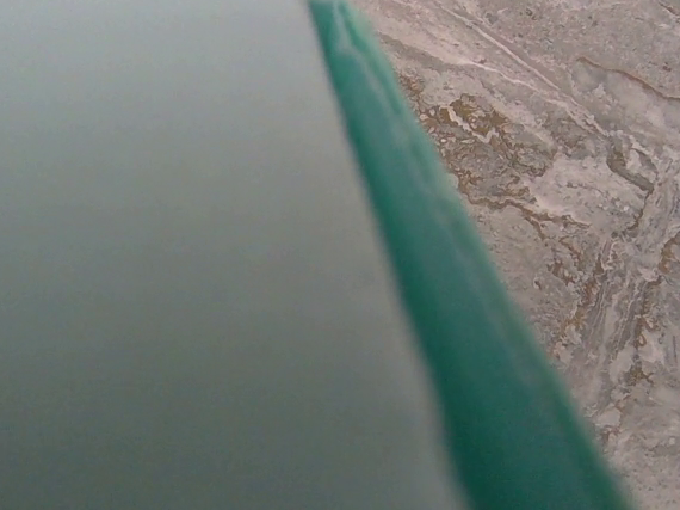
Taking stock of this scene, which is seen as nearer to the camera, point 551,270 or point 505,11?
point 551,270

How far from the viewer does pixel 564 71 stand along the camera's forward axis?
0.705 ft

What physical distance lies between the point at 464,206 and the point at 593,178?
6.4 centimetres

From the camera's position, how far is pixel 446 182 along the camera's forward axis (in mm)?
189

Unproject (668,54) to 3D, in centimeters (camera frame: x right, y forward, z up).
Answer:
(15.9, 23.0, 9.7)

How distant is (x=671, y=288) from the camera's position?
202 mm

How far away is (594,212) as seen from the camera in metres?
0.202

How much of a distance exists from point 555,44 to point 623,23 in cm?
4.2

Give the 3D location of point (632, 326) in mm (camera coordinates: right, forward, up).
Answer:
(121, 194, -30)

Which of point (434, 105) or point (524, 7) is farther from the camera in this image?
point (524, 7)

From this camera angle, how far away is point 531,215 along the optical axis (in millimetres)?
195

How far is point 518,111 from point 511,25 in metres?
0.043

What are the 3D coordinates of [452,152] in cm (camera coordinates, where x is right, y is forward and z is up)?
(4.6, 19.3, 4.2)

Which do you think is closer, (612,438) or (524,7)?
(612,438)

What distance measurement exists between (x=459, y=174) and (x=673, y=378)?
0.121 meters

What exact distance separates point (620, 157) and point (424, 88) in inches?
3.74

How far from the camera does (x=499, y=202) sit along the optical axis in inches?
7.59

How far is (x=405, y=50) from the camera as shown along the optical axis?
0.653ft

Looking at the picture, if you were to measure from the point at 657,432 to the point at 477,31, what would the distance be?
0.602ft

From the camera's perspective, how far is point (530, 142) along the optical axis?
202 mm

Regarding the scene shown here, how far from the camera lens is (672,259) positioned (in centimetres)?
20.5
